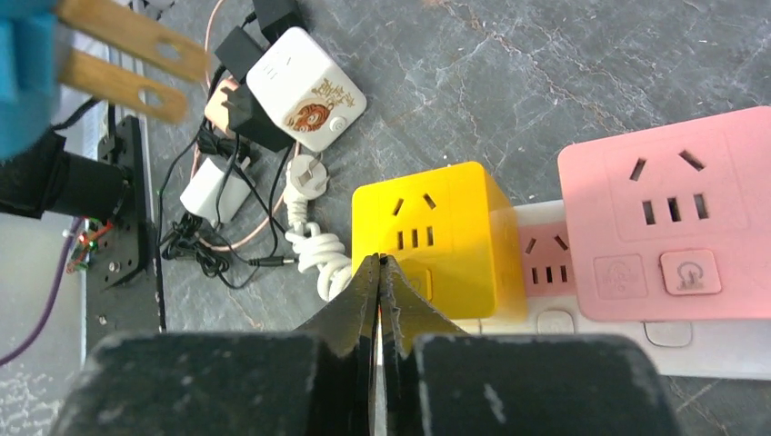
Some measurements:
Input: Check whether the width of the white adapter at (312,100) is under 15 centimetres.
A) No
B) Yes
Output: B
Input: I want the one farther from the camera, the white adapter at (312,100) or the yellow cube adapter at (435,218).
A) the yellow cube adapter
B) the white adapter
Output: B
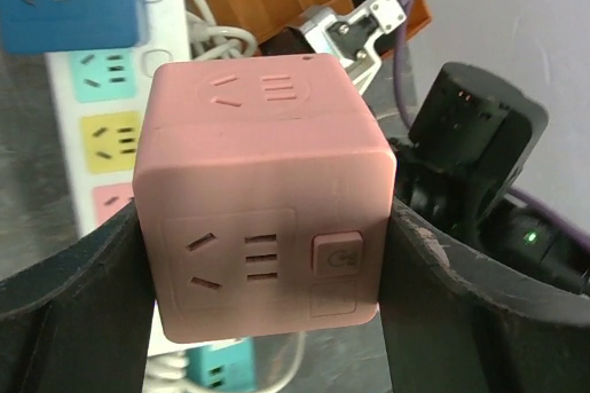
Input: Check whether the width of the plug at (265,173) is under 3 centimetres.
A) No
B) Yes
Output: A
